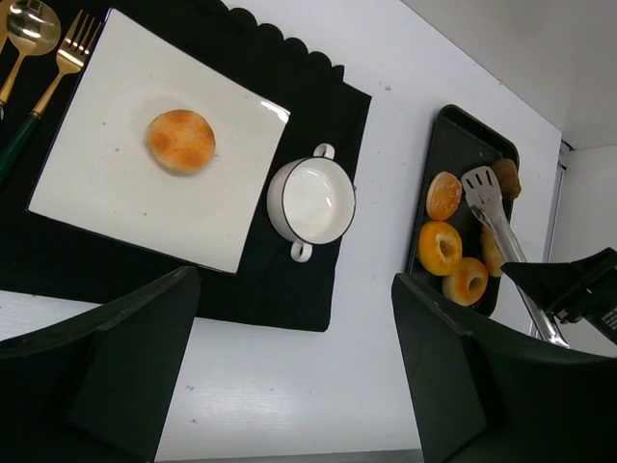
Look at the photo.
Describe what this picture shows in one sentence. A white table is seen from above, set with a bread roll on a square white plate, a small two-handled white bowl, gold-coloured cutlery on a black cloth, and a dark tray of breads with metal tongs or a slotted utensil over it.
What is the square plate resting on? The square plate is resting on a black cloth.
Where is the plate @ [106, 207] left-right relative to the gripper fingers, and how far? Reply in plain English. It's 7.8 inches left.
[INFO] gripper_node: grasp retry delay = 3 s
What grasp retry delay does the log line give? The log line gives a grasp retry delay of 3 s.
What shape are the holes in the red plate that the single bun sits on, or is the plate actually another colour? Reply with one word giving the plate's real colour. White
